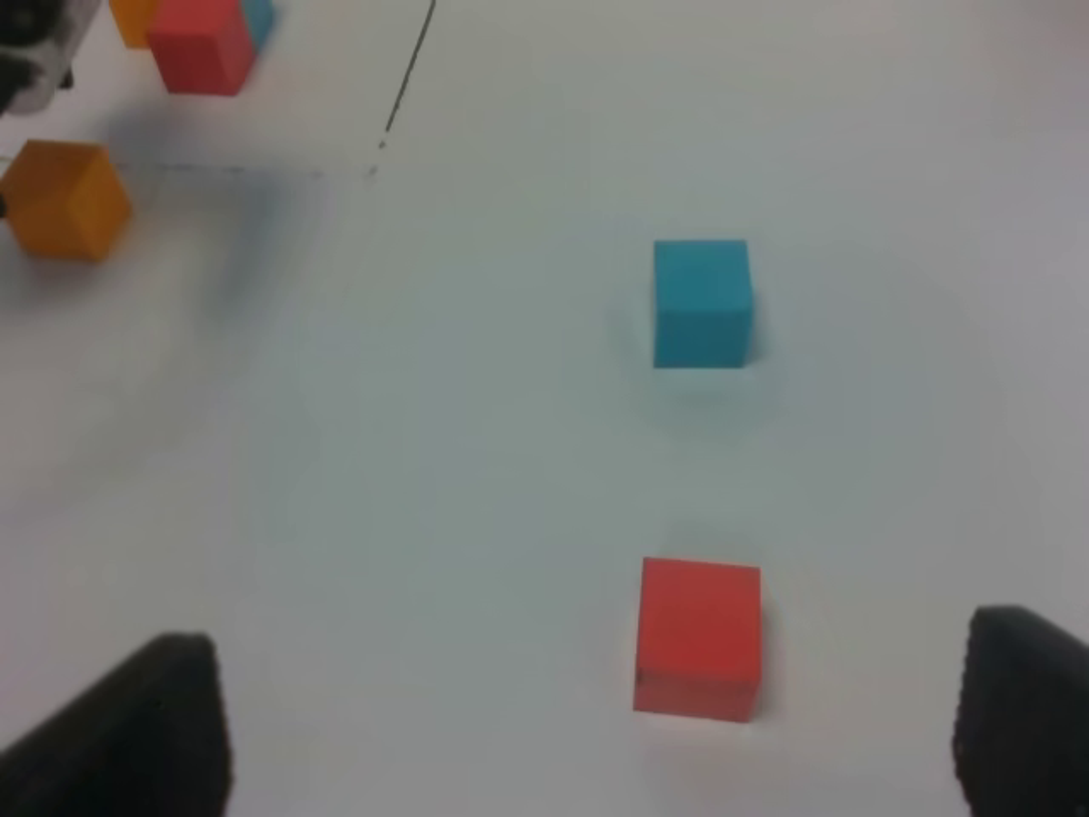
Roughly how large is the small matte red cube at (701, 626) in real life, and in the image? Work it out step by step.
Physical span ≈ 5.0 cm
Opposite edges: (695, 715), (706, 564)
Span in the image = √((706 − 695)² + (715 − 564)²) = 151 px
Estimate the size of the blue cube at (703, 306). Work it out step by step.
Physical span ≈ 5.4 cm
Opposite edges: (703, 242), (703, 368)
Span in the image = 368 − 242 = 126 px
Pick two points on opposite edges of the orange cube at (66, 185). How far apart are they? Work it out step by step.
Physical span ≈ 5.2 cm
Opposite edges: (61, 257), (69, 143)
Span in the image = √((69 − 61)² + (257 − 143)²) = 114 px
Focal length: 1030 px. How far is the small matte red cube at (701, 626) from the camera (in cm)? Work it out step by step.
Distance from the camera = focal length × physical span / span in the image = 1030 × 5.0 / 151 = 34.1 cm
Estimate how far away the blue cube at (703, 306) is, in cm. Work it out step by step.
Distance from the camera = focal length × physical span / span in the image = 1030 × 5.4 / 126 = 44.1 cm
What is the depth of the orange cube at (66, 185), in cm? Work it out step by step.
Distance from the camera = focal length × physical span / span in the image = 1030 × 5.2 / 114 = 47.0 cm
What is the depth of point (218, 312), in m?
0.463
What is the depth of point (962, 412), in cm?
43.5
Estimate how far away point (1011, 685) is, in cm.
10.7
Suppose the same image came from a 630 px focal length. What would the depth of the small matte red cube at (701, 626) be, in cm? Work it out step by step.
Distance from the camera = focal length × physical span / span in the image = 630 × 5.0 / 151 = 20.9 cm
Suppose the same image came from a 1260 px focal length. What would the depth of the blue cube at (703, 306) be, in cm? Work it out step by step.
Distance from the camera = focal length × physical span / span in the image = 1260 × 5.4 / 126 = 54.0 cm
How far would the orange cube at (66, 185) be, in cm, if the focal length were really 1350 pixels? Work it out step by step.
Distance from the camera = focal length × physical span / span in the image = 1350 × 5.2 / 114 = 61.6 cm
